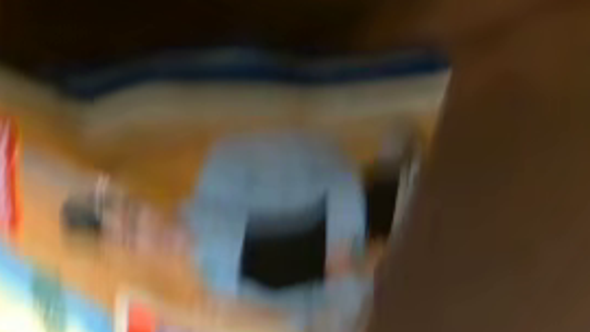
Is the bag at (x=169, y=269) set back farther from the camera than the point at (x=525, y=112)? (Y/N) N
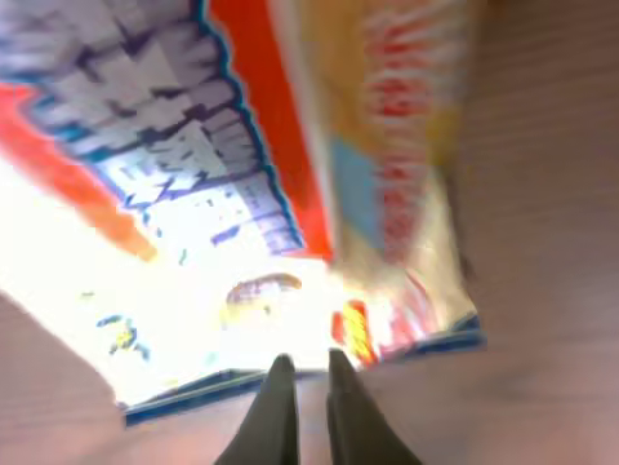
Is the point at (x=321, y=53) set back farther from the camera than the bag at (x=212, y=194)? (Y/N) N
